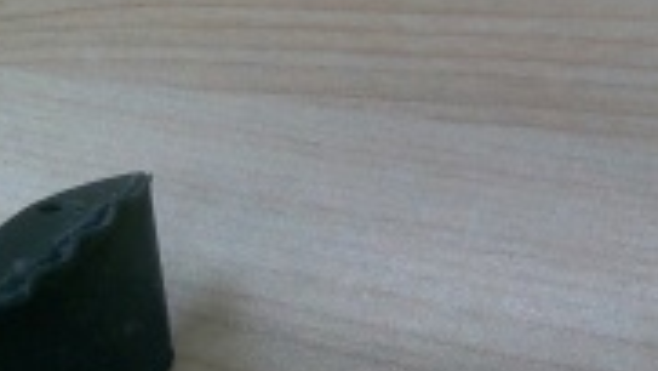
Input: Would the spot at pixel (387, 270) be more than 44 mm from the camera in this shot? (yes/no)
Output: Yes
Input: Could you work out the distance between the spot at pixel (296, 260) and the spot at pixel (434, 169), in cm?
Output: 2.2 cm
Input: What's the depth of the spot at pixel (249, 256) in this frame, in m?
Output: 0.106 m
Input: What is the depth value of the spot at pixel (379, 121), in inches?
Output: 4.3 in
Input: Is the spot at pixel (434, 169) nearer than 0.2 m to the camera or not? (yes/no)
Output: Yes
